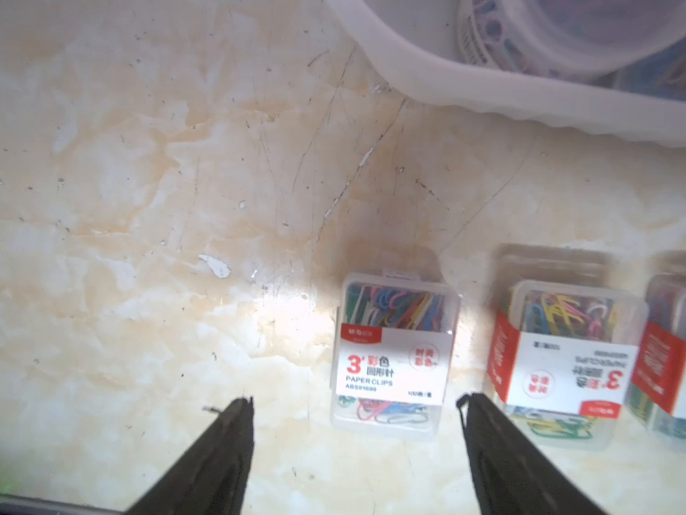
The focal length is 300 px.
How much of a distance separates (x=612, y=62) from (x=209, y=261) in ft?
0.556

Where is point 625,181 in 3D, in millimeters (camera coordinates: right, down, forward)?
(129, -32, 132)

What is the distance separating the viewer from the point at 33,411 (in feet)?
0.621

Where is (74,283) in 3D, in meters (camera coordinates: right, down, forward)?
(-0.143, 0.013, 0.169)

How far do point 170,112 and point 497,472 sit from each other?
180 millimetres

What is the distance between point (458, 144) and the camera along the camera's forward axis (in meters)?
0.136

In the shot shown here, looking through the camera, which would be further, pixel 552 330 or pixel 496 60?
pixel 552 330

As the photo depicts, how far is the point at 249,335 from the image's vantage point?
16.6cm

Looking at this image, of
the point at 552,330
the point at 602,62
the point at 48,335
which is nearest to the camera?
the point at 602,62

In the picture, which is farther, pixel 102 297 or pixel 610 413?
pixel 102 297

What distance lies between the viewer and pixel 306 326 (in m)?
0.162

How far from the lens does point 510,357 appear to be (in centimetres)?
13.2

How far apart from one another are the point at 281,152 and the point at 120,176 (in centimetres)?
8.2

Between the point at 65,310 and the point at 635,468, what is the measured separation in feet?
1.054

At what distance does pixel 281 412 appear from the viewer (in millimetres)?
174

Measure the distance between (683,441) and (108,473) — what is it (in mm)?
306

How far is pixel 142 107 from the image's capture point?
0.146 m

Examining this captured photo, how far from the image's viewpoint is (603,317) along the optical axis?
12.3 centimetres

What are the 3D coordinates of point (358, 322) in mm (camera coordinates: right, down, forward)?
(7, 26, 134)

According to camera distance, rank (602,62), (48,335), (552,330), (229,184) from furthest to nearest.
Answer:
(48,335), (229,184), (552,330), (602,62)

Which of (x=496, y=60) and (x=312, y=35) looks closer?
(x=496, y=60)

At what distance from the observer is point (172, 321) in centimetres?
16.8

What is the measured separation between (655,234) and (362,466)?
186 mm
